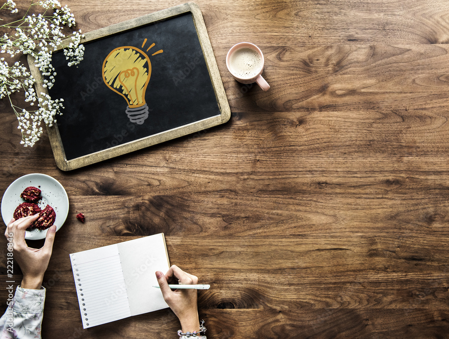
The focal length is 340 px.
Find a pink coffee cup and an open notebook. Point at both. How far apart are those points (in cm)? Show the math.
Pink coffee cup: pixel (247, 64), depth ≈ 77.2 cm
Open notebook: pixel (119, 280), depth ≈ 78.2 cm
Offset in the image plane ≈ 58.0 cm
Depth offset = 78.2 − 77.2 = 1.0 cm
Total distance = √(offset in the image plane² + depth offset²) = √(58.0² + 1.0²) = 58.0 cm
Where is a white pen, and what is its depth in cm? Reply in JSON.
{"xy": [187, 286], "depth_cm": 71.7}
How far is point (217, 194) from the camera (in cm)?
79.2
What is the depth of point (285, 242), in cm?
78.4
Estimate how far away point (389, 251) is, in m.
0.78
